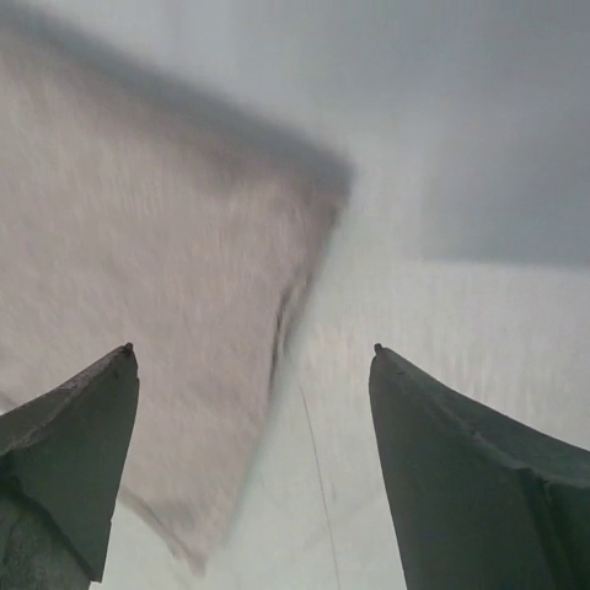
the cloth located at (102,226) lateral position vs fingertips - left 3 in
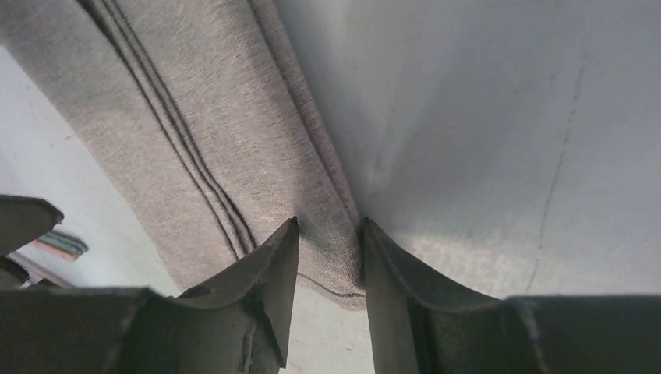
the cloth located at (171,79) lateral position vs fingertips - left 3 in
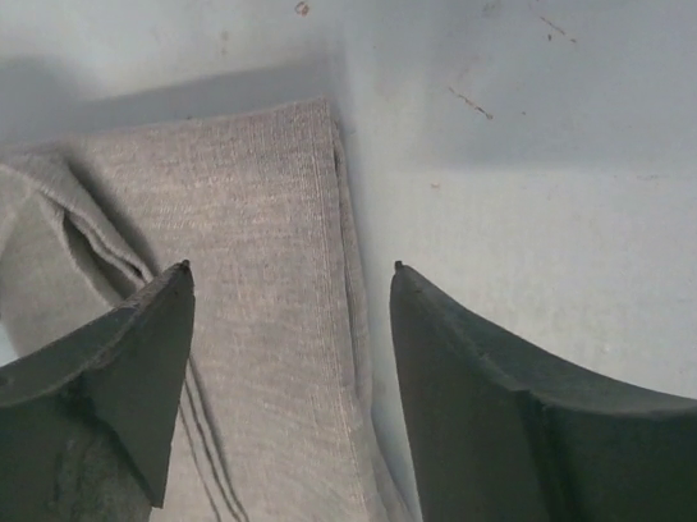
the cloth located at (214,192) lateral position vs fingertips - left 1 in
